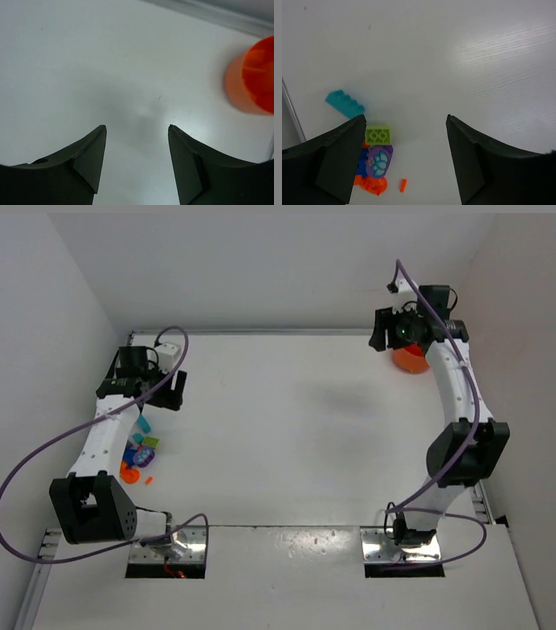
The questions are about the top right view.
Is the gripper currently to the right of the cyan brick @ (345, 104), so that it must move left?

yes

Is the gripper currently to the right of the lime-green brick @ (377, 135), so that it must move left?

yes

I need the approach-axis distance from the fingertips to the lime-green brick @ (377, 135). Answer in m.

It's 0.071 meters.

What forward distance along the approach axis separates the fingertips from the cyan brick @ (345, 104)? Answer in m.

0.103 meters or so.

